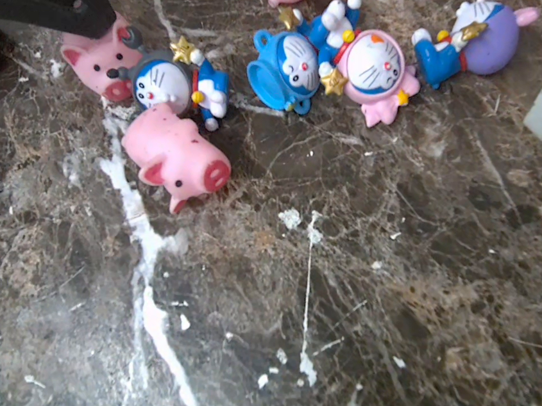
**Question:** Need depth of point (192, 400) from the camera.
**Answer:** 16.8 centimetres

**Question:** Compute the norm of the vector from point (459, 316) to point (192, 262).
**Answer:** 10.9 centimetres

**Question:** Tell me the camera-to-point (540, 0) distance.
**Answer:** 19.6 centimetres

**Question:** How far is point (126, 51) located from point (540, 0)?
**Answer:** 20.4 centimetres

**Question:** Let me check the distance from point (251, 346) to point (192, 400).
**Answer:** 2.8 centimetres

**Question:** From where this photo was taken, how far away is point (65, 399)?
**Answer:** 17.9 centimetres

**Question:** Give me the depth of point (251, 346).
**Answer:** 17.0 centimetres

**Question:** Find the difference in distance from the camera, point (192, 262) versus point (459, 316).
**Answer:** 3.1 centimetres

